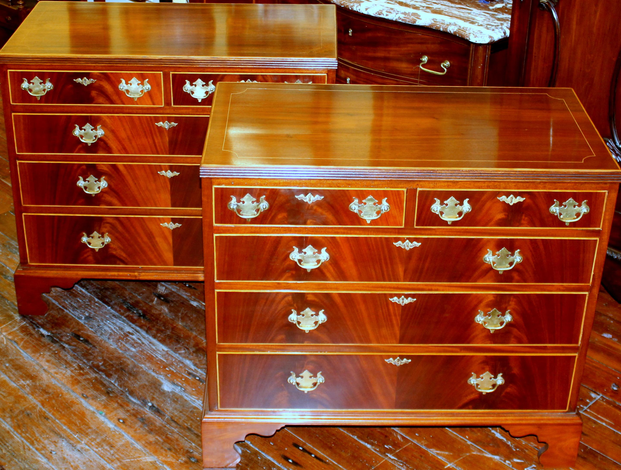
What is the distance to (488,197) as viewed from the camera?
7.26 ft

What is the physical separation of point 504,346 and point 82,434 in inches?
54.1

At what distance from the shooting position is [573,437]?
256 cm

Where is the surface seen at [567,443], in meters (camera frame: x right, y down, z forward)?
(0.80, 0.65, 2.58)

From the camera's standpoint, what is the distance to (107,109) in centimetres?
285

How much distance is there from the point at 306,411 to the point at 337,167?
80cm

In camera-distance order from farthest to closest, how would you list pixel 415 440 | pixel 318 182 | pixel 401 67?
pixel 401 67, pixel 415 440, pixel 318 182

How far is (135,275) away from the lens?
3.10 meters

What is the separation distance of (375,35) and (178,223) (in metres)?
1.28

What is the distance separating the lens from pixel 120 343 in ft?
10.2

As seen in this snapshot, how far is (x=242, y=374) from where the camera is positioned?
246 centimetres

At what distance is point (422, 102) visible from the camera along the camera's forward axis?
255 centimetres

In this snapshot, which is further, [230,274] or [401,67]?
[401,67]

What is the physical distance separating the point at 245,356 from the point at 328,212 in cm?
52

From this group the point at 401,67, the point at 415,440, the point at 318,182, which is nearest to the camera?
the point at 318,182

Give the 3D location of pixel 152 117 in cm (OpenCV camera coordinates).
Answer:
(-54, -41, 287)

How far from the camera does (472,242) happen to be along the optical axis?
2275mm

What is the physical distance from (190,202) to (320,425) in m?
0.92

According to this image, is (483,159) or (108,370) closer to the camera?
(483,159)

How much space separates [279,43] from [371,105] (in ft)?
1.87

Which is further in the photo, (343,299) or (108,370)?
(108,370)

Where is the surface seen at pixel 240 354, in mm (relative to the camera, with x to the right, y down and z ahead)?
(-204, 349, 2422)

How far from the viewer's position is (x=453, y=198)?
7.27 ft
